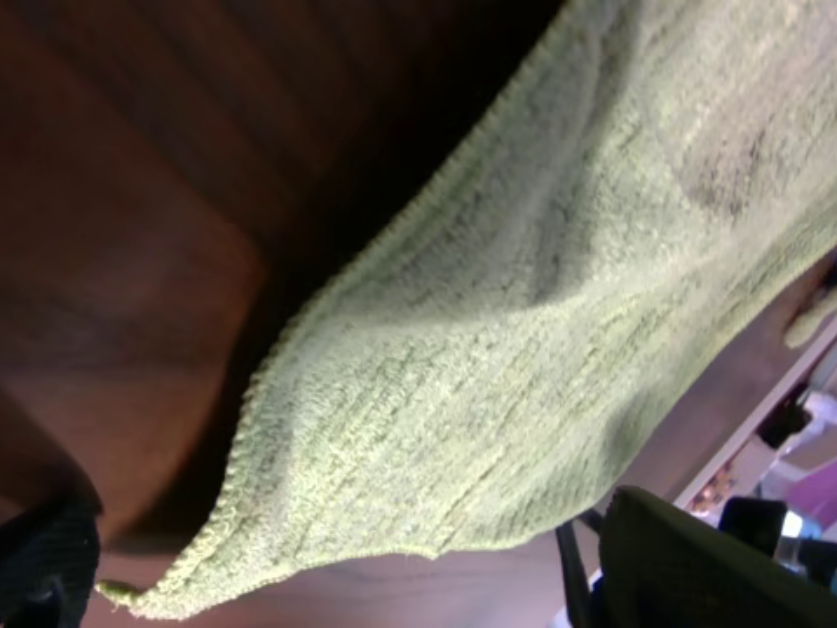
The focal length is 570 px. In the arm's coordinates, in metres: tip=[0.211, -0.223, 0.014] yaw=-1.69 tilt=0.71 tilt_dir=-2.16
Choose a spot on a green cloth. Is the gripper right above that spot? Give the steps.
Green cloth: pixel (665, 171)
Going straight down, the gripper lands at: (281, 452)
Error right in the picture ≈ 0.112 m
Error up in the picture ≈ 0.021 m
Picture right, in the arm's axes = (cos(yaw), sin(yaw)) = (cos(-1.69), sin(-1.69)) = (-0.119, -0.993)
Picture up, in the arm's axes = (-sin(yaw), cos(yaw)) = (0.993, -0.119)
Move = error right × picture right + error up × picture up = 0.112 × (-0.119, -0.993) + 0.021 × (0.993, -0.119) = (0.008, -0.114) m
Target = tip + move = (0.211, -0.223) + (0.008, -0.114) = (0.219, -0.337) m
Distance to move = √(0.008² + (-0.114)²) = 0.114 m
Lined up (within 0.02 m)? 0.114 ≥ 0.02, so no
